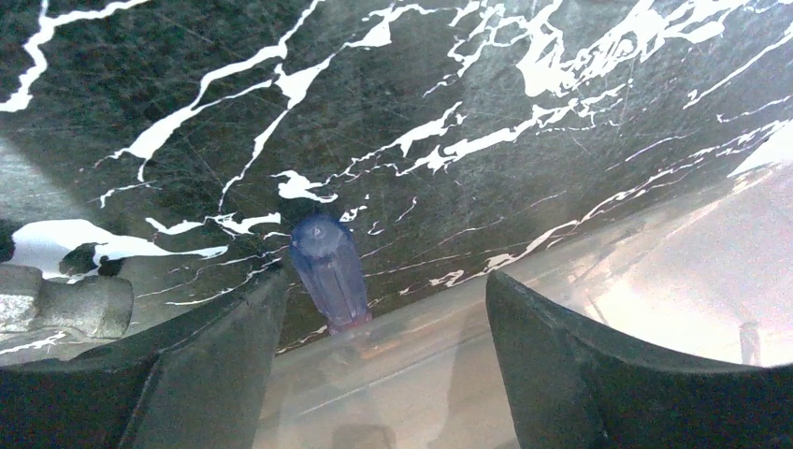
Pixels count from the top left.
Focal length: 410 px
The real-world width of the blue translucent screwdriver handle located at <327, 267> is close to 0.8 inches.
